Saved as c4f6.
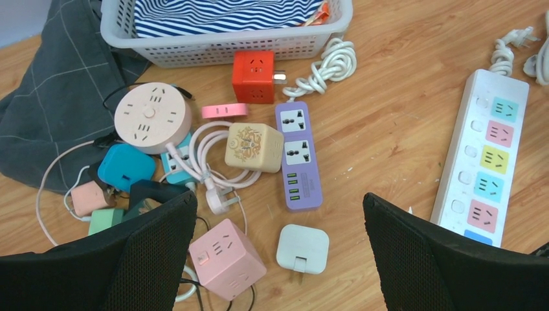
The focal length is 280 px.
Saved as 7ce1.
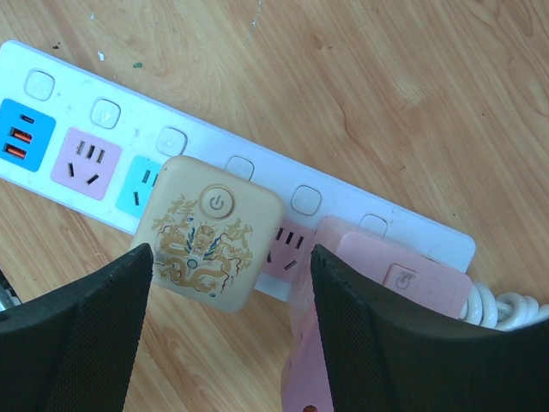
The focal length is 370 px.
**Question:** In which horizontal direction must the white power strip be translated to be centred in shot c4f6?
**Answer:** left

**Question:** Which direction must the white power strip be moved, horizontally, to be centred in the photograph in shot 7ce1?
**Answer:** right

